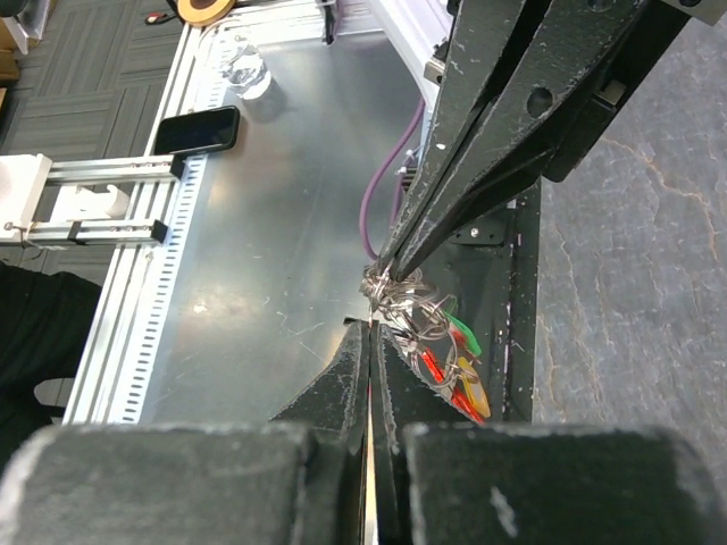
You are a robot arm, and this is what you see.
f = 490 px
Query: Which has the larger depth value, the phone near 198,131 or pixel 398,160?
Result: The phone near 198,131
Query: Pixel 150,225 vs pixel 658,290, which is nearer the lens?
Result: Pixel 658,290
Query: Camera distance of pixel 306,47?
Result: 788 mm
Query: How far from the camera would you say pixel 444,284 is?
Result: 589 mm
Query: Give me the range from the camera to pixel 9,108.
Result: 2353 mm
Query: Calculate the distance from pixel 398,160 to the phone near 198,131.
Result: 338 mm
